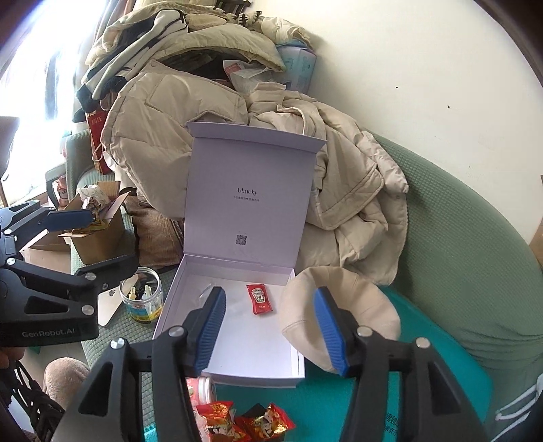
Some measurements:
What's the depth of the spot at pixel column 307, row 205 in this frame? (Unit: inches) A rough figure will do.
~15 in
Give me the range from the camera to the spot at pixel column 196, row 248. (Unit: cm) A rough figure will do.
~38 cm
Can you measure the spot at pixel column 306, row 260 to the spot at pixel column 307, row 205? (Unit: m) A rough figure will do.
~0.11 m
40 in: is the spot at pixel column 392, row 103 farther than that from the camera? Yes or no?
no
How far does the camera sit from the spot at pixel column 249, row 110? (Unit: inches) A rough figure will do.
~18 in
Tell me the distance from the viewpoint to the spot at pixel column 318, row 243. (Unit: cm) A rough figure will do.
~41 cm
